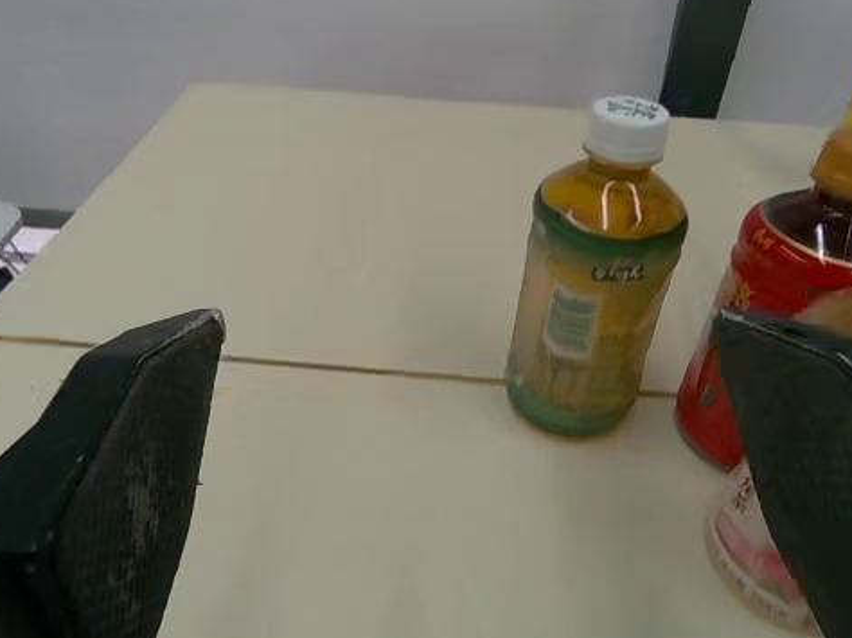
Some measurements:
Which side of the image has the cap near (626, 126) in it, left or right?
right
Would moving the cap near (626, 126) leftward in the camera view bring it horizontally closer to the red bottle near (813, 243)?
no
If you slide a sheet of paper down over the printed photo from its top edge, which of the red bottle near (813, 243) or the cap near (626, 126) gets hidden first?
the cap
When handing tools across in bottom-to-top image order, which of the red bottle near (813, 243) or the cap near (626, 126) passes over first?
the red bottle
